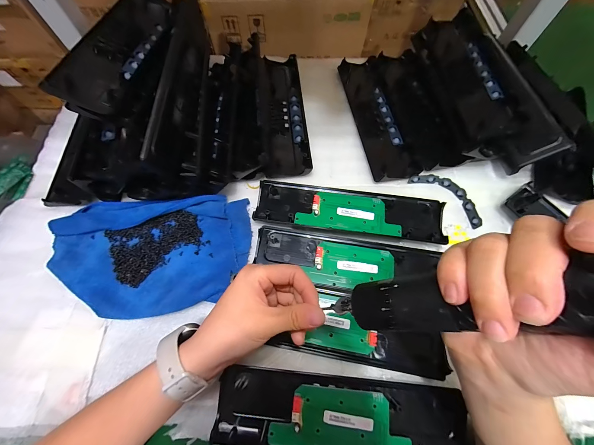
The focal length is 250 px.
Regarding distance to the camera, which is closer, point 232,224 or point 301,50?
point 232,224

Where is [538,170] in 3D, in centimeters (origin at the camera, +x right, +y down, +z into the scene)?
(35.1, -7.5, 36.6)

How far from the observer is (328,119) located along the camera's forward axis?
0.410 meters

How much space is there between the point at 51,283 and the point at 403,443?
0.433 metres

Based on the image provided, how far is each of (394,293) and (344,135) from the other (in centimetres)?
30.2

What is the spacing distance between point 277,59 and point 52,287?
480 millimetres

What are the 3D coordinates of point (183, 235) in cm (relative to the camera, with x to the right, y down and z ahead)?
(-14.7, 1.7, 32.8)

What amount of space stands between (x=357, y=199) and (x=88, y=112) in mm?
343

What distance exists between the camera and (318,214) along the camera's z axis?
335mm

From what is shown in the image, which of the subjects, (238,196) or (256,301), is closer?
(256,301)

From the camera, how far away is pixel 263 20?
2.739ft

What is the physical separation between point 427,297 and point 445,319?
0.045 ft

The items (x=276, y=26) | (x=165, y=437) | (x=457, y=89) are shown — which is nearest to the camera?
(x=165, y=437)

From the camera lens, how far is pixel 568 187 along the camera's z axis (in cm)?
34.4

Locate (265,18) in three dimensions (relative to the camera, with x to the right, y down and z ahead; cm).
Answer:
(-10.3, -67.3, 83.2)

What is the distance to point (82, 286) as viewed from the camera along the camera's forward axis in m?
0.296

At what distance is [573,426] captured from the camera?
0.857ft

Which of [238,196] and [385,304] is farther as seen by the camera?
[238,196]

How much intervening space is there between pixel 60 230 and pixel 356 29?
100.7 centimetres

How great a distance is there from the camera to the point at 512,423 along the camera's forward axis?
16.1 centimetres

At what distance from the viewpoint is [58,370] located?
27.5cm

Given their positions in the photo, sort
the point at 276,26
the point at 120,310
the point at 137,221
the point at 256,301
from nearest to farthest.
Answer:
1. the point at 256,301
2. the point at 120,310
3. the point at 137,221
4. the point at 276,26

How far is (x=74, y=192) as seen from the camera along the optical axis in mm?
382
